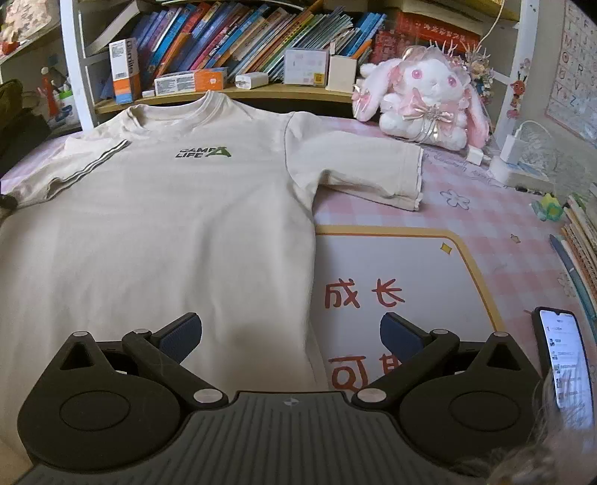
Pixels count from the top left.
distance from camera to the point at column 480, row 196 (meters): 0.312
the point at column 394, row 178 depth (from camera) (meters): 0.306
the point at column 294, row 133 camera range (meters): 0.381
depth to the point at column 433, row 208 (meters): 0.281
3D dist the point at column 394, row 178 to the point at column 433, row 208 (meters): 0.058
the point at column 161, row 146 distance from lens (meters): 0.362
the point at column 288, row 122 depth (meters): 0.399
